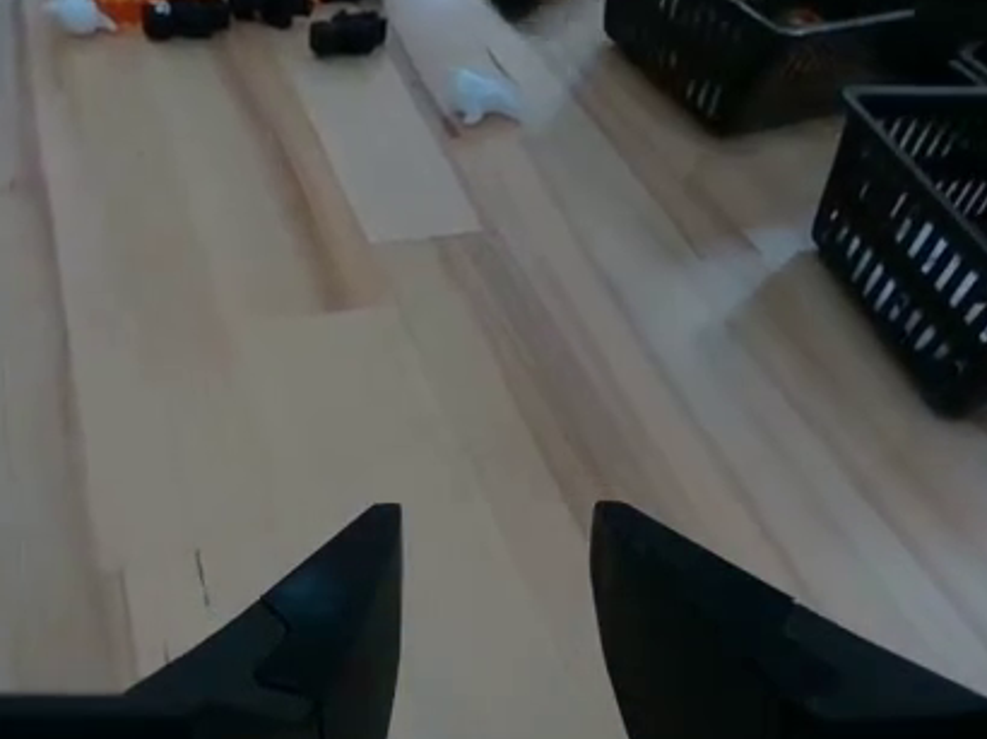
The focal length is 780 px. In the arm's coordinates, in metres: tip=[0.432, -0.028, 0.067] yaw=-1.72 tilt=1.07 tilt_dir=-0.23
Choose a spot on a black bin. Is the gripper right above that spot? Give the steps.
Black bin: pixel (983, 172)
Where the gripper would land: (423, 712)
Gap right in the picture ≈ 0.211 m
Gap up in the picture ≈ 0.200 m
Picture right, in the arm's axes = (cos(yaw), sin(yaw)) = (cos(-1.72), sin(-1.72)) = (-0.149, -0.989)
Picture up, in the arm's axes = (-sin(yaw), cos(yaw)) = (0.989, -0.149)
Move = gap right * picture right + gap up * picture up = 0.211 * (-0.149, -0.989) + 0.200 * (0.989, -0.149) = (0.166, -0.238) m
Target = tip + move = (0.432, -0.028) + (0.166, -0.238) = (0.598, -0.266) m
Distance to move = sqrt(0.166^2 + (-0.238)^2) = 0.290 m
Lined up (within 0.02 m)? 0.290 >= 0.02, so no
